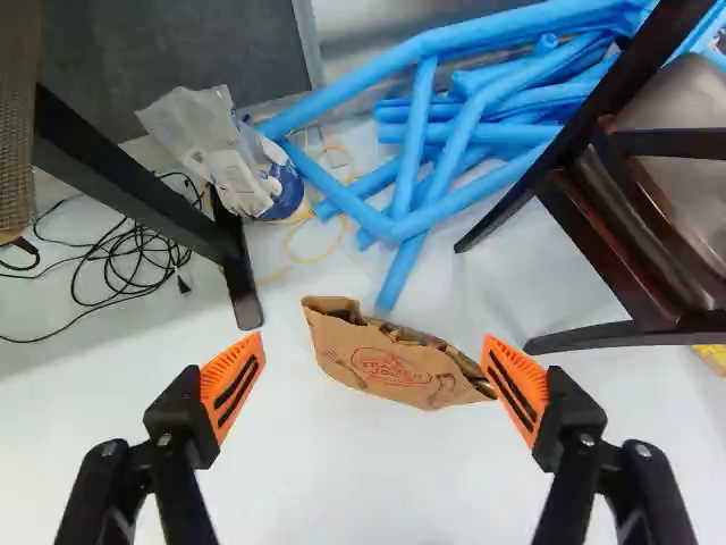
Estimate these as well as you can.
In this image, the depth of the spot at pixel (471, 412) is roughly 72.8 cm.
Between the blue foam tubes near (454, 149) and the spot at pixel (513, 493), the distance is 90.7 cm.
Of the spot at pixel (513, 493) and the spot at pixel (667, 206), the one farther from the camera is the spot at pixel (513, 493).
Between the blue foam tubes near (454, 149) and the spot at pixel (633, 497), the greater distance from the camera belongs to the blue foam tubes near (454, 149).
